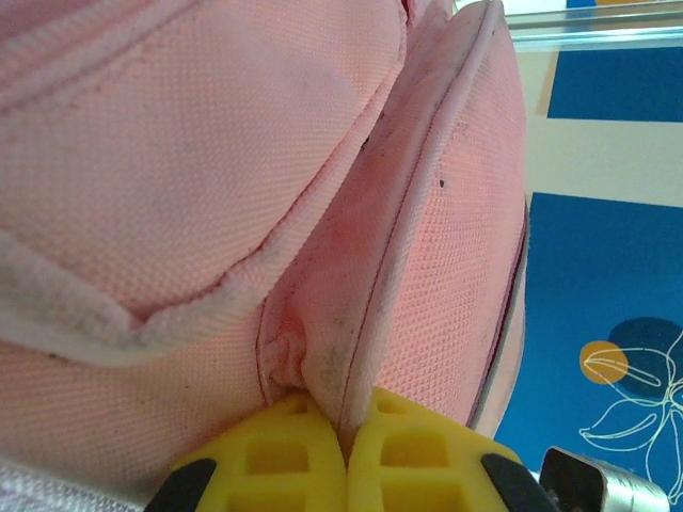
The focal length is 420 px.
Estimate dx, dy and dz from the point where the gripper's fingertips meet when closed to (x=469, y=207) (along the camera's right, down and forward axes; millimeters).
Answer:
(28, -45, 3)

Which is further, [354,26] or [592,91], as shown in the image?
[592,91]

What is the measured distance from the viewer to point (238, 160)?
6.2 centimetres

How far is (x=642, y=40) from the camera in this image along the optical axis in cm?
56.1

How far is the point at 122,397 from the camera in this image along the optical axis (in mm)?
60

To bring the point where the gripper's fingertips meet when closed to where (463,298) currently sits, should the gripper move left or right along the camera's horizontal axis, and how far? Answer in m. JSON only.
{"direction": "right", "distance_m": 0.027}

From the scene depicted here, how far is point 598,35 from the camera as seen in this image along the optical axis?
0.58 meters

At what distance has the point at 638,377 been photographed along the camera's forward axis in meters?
0.57

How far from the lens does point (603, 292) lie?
590mm

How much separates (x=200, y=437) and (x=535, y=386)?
0.66 m

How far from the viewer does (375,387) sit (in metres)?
0.08

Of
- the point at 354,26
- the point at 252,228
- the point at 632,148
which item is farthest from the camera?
the point at 632,148

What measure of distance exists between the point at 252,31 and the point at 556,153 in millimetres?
652

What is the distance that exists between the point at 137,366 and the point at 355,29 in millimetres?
74

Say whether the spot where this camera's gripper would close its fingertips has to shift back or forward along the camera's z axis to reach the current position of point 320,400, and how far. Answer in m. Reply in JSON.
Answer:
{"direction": "back", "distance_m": 0.020}

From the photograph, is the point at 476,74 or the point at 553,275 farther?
the point at 553,275

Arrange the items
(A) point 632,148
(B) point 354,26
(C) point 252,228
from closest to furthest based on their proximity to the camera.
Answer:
(C) point 252,228
(B) point 354,26
(A) point 632,148

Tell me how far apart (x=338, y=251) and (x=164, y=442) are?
44 mm

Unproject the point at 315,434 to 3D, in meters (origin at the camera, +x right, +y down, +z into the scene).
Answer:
(-0.005, 0.031, 0.071)

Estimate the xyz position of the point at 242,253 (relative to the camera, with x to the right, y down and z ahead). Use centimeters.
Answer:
(-1.5, 0.0, 6.4)

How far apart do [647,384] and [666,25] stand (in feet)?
1.56

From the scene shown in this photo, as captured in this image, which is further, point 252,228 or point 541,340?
point 541,340

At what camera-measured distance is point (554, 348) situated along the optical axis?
0.62 m

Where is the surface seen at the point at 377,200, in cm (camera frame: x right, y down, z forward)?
(0.7, -1.0, 8.2)

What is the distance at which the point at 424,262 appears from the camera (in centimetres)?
8.7

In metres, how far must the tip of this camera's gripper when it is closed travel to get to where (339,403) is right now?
0.02
